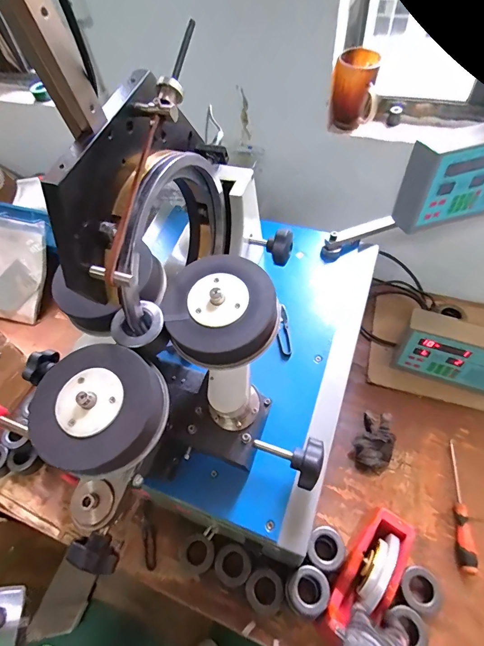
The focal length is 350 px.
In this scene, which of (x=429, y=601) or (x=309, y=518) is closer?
(x=309, y=518)

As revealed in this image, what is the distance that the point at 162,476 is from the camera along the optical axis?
0.513 meters

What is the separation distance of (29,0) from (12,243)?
85.6 centimetres

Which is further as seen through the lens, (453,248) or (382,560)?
(453,248)

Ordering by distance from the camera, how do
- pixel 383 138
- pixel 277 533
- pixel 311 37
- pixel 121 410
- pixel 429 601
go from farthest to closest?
pixel 383 138, pixel 311 37, pixel 429 601, pixel 277 533, pixel 121 410

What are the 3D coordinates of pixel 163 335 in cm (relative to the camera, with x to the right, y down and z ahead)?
(-9.0, 1.4, 40.6)

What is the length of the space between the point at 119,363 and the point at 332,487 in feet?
1.665

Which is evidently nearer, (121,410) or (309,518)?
(121,410)

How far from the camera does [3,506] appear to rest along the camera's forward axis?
2.314 ft

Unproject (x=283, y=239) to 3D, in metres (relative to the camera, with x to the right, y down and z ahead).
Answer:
(0.067, -0.135, 0.568)

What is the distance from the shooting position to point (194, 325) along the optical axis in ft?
1.306

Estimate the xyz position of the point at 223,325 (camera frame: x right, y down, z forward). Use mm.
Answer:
(-21, 3, 395)

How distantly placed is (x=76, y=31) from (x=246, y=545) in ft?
2.282

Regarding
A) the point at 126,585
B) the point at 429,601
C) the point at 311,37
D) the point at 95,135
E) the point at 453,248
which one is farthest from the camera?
the point at 126,585

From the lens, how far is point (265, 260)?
689 mm

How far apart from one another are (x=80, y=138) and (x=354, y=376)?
2.279 ft

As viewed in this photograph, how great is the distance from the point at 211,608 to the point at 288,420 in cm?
34.8

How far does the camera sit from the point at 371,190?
0.798m

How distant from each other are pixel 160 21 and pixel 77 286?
0.320m

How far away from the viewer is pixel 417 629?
528 mm

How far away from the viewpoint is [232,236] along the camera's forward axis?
571mm

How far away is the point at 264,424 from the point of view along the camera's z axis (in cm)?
55.4

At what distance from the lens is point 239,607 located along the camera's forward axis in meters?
0.580
